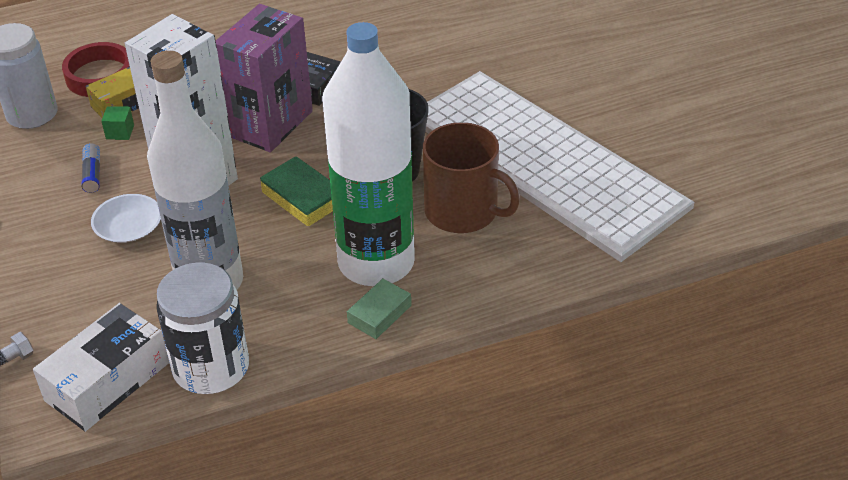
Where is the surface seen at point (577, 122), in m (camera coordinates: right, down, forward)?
(0.196, -0.150, 1.591)

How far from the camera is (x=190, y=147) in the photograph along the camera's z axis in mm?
1238

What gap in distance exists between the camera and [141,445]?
1.261 metres

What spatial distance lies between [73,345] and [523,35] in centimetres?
78.4

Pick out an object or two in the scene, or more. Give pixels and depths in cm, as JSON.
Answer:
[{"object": "mug", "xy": [464, 189], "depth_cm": 140.1}]

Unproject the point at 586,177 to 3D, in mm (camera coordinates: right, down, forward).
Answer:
(194, -75, 1489)

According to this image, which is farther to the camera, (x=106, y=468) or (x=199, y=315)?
(x=106, y=468)

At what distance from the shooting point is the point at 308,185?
147.5 cm

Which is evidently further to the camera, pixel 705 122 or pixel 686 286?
pixel 686 286

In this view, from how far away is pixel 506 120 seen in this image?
1570mm

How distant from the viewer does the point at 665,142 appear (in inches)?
61.40

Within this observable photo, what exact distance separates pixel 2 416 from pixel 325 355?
334mm

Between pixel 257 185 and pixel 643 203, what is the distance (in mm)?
464

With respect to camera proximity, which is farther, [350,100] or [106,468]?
[106,468]

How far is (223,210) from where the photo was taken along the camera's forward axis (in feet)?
4.283

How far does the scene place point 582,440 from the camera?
2256 millimetres

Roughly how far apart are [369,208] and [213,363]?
228 millimetres

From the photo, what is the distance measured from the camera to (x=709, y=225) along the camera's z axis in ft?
4.758
